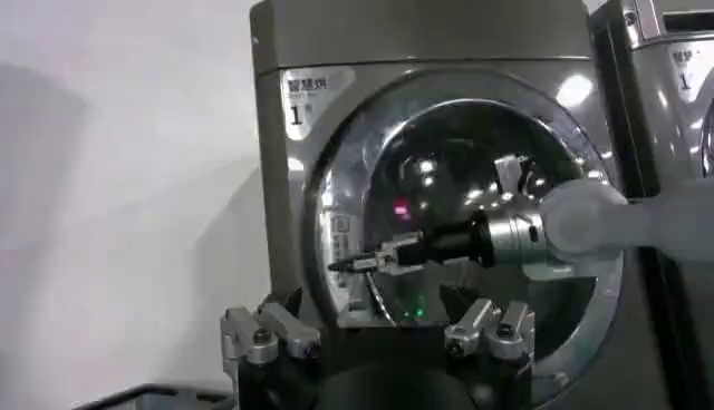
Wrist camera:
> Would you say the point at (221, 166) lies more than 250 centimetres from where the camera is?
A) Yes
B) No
B) No
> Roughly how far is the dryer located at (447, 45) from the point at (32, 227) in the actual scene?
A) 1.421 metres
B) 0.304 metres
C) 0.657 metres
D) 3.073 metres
A) 1.421 metres
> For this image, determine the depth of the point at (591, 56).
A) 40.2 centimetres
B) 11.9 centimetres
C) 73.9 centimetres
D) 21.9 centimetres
C) 73.9 centimetres
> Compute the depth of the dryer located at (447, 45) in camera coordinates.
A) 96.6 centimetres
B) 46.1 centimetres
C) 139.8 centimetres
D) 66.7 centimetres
D) 66.7 centimetres
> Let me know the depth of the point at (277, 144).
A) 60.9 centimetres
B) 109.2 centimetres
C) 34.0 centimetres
A) 60.9 centimetres
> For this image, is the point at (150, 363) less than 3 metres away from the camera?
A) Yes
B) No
A) Yes
